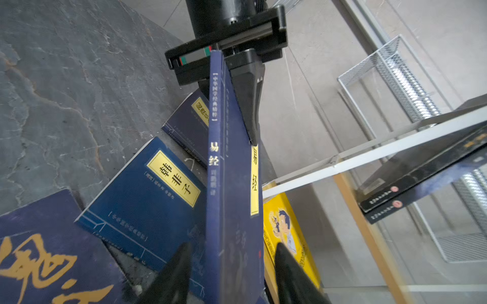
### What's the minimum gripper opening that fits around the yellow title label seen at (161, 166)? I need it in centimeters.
roughly 3 cm

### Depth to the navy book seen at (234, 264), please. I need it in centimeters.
roughly 10 cm

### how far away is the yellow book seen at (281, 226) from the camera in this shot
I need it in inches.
roughly 15 in

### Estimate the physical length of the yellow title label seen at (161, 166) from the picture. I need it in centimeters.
roughly 9 cm

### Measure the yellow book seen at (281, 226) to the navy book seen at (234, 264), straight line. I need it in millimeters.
roughly 308 mm

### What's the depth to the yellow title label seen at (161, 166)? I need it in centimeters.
roughly 24 cm

